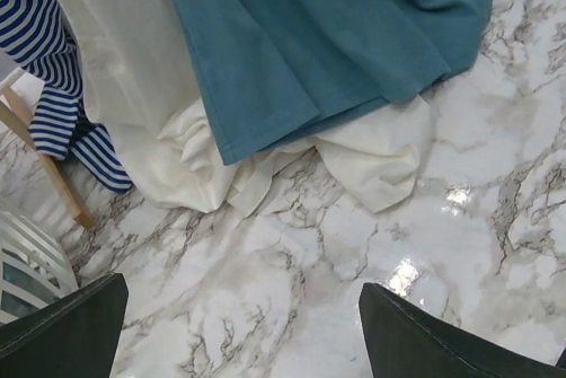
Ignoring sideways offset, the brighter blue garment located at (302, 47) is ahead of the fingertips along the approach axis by 268 millimeters.
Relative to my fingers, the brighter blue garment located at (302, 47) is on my right.
